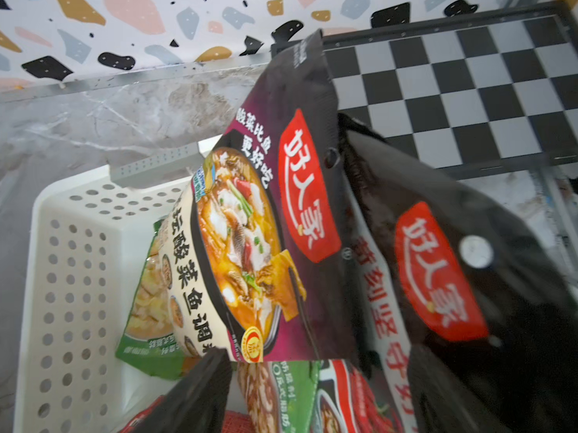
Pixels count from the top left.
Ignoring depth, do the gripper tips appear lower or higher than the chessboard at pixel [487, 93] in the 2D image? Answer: Lower.
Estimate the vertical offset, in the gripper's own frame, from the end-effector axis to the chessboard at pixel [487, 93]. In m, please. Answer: Up: 0.069 m.
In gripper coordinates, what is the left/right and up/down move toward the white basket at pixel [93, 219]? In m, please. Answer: Left: 0.230 m / down: 0.036 m.
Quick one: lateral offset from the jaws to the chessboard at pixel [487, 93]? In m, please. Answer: Right: 0.177 m.
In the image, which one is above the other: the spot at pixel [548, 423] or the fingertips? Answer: The fingertips.
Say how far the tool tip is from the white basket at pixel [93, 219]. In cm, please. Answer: 28.6 cm.
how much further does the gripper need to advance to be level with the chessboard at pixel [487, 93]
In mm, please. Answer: 242 mm.
